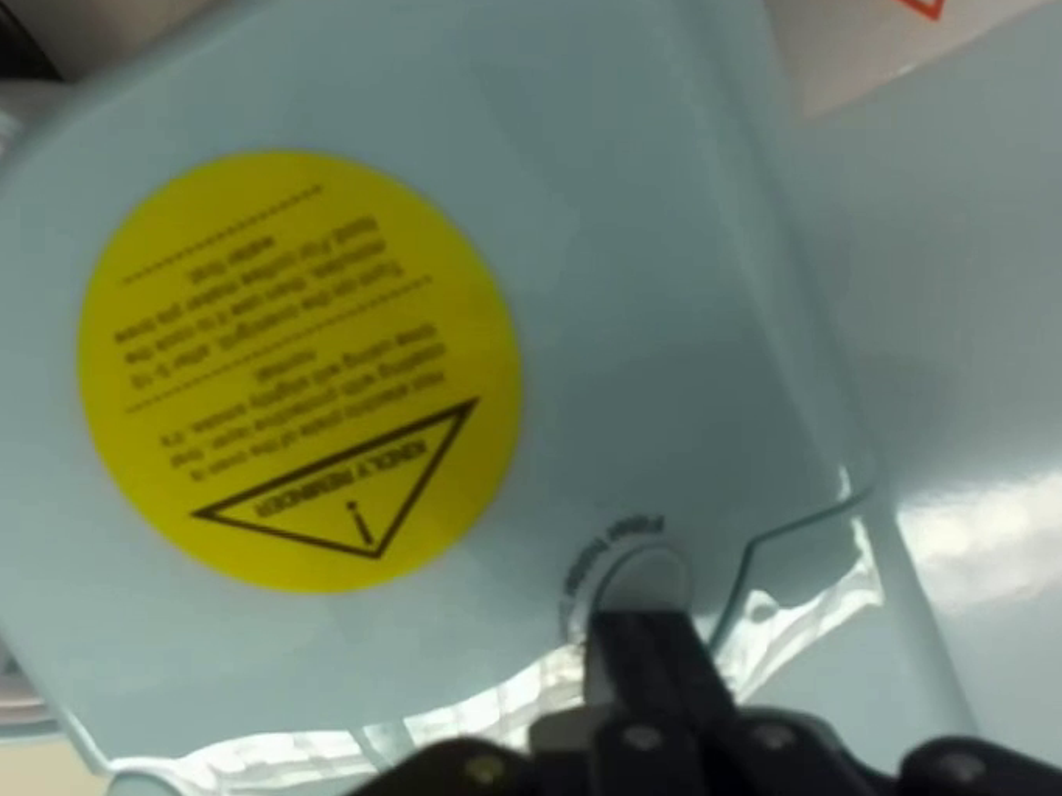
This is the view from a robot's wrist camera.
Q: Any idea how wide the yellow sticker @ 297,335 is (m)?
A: 0.064
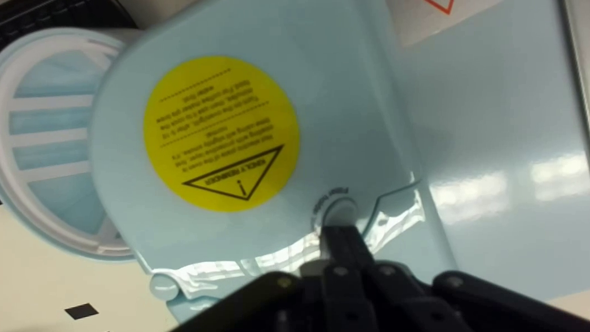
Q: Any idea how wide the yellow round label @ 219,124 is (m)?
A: 0.065
